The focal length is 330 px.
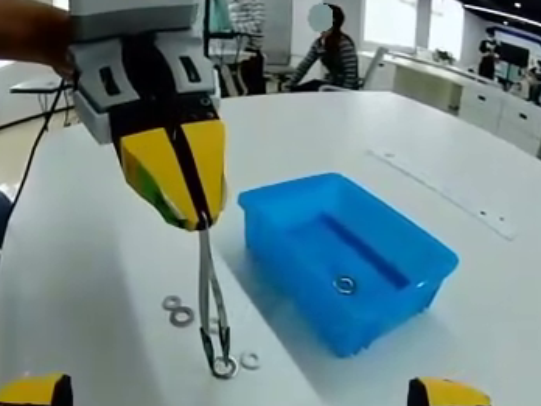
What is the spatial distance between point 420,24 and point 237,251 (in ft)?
20.968

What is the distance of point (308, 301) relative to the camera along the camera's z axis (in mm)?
229

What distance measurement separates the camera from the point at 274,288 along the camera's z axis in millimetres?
270

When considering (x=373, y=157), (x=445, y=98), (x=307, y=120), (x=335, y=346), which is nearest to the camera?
(x=335, y=346)

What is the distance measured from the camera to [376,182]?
1.519 feet

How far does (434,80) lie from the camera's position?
288.1cm

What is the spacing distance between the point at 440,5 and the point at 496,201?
6.560 metres

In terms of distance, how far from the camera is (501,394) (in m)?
0.173

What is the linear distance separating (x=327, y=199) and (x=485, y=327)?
0.212m

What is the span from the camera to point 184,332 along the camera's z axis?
223 millimetres

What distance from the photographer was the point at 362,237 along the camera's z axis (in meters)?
0.326

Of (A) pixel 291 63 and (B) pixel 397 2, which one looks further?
(B) pixel 397 2

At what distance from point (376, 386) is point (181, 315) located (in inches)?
6.14

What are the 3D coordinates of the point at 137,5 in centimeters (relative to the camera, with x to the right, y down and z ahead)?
(-7.1, -11.3, 14.9)

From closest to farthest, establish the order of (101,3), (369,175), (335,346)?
(101,3), (335,346), (369,175)

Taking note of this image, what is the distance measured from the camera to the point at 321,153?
0.540 meters

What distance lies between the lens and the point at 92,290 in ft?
0.815

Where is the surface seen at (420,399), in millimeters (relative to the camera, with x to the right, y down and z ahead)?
(52, 64, 87)

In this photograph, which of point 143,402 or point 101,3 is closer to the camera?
point 101,3

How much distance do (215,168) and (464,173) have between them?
550mm

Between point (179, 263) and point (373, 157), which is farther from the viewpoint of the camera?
point (373, 157)

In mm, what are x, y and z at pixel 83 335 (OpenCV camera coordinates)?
(-143, 99, 206)

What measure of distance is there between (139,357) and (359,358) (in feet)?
0.521
